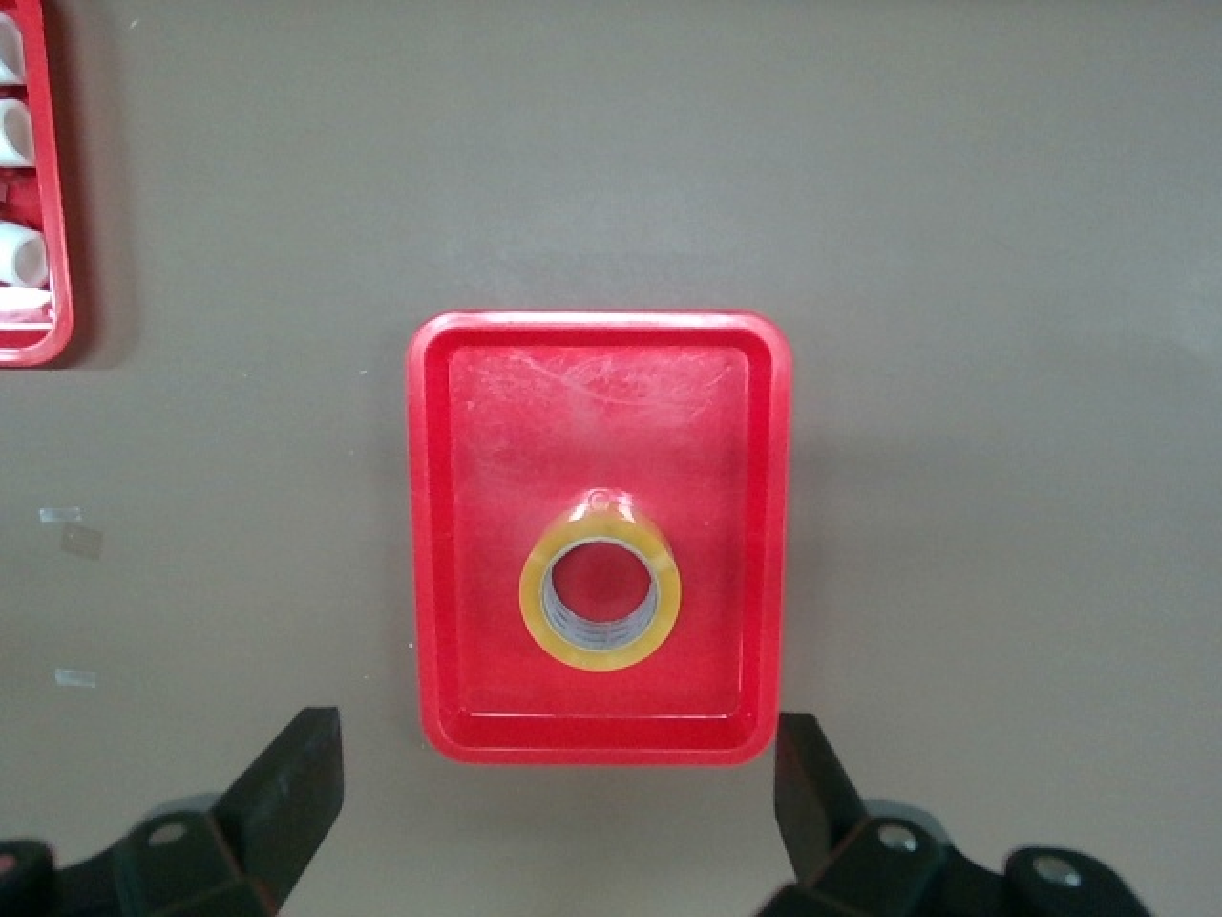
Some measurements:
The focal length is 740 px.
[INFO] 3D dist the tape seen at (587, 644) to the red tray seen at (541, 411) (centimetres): 17.0
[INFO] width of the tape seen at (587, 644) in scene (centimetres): 11.5
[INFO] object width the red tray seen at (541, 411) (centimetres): 26.3
